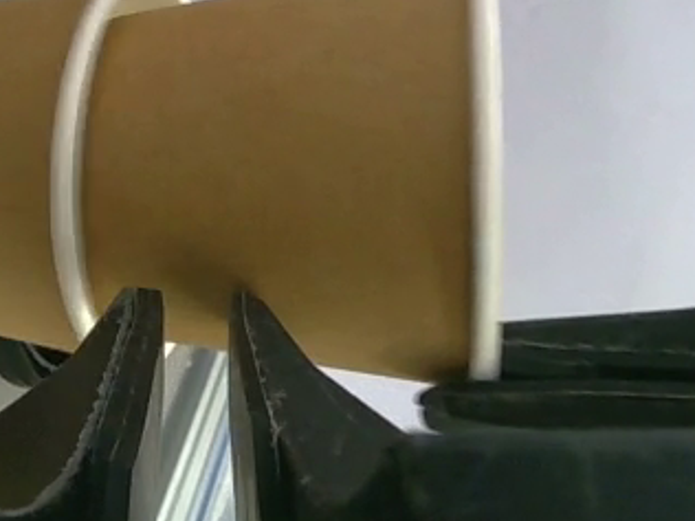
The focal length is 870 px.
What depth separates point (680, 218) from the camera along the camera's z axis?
55.3 cm

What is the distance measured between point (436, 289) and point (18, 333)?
3.54 inches

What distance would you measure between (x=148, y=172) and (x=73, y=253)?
21mm

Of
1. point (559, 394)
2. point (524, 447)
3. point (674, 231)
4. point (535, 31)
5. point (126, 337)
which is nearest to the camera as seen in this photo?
point (524, 447)

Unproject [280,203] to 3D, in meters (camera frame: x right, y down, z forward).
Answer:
(-0.010, -0.009, 0.132)

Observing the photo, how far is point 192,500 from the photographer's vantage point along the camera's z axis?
1.763 feet

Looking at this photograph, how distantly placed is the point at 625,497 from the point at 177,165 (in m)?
0.110

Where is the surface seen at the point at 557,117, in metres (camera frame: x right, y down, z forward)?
(0.119, -0.083, 0.517)

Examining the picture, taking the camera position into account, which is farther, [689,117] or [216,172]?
[689,117]

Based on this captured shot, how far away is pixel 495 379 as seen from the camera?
0.485 ft

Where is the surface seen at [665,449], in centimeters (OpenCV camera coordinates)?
(1.3, 0.8, 3.8)

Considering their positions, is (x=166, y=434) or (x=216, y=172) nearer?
(x=216, y=172)

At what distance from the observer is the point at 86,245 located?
145 millimetres

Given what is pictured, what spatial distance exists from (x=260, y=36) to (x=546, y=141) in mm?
414

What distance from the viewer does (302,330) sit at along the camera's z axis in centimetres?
14.4

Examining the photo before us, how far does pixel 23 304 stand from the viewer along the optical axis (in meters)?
0.158

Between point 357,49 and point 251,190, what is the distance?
27 mm

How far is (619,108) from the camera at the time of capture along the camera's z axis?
0.510m

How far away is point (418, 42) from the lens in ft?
0.419

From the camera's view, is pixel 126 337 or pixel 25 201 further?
pixel 25 201

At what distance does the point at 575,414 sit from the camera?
141 mm

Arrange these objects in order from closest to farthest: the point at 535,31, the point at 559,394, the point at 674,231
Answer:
the point at 559,394 → the point at 535,31 → the point at 674,231

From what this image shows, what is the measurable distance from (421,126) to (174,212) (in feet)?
0.137
